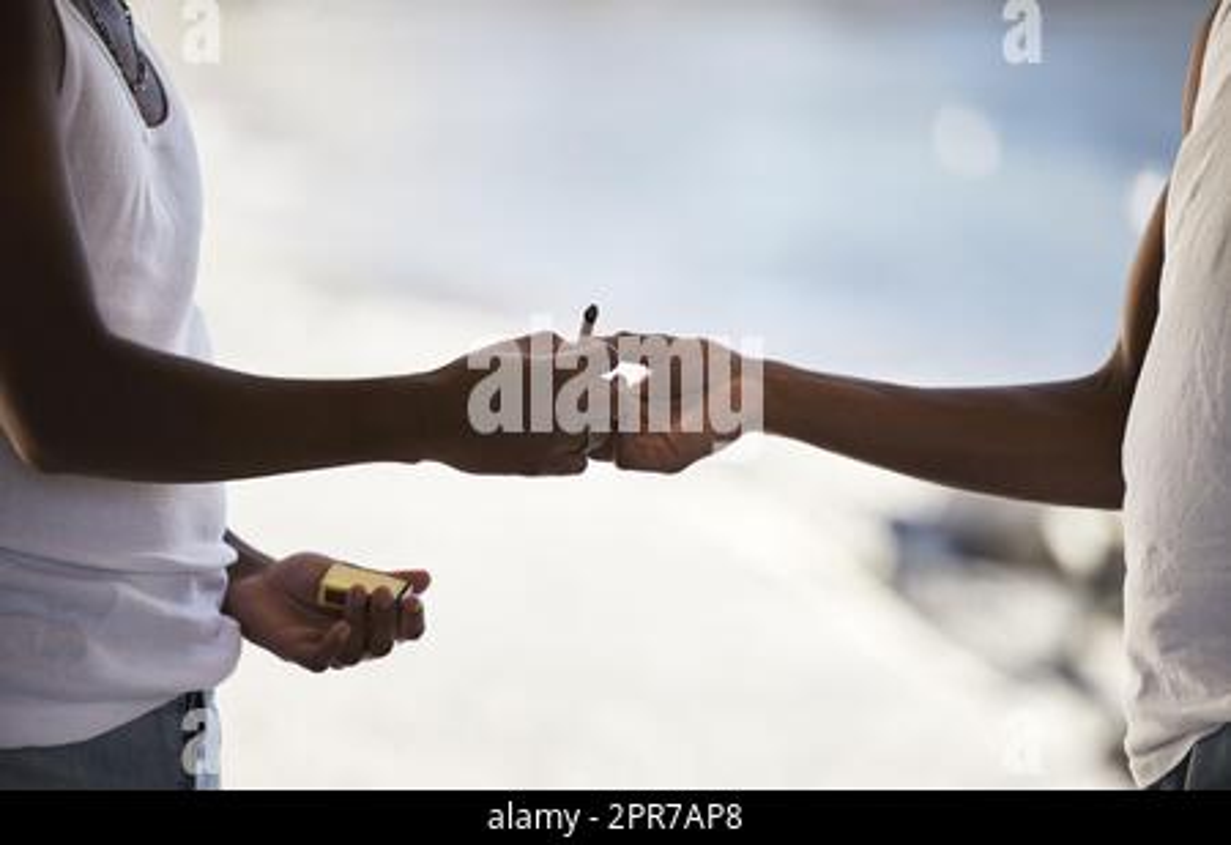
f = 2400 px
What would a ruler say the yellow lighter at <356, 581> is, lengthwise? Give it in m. 0.05 m
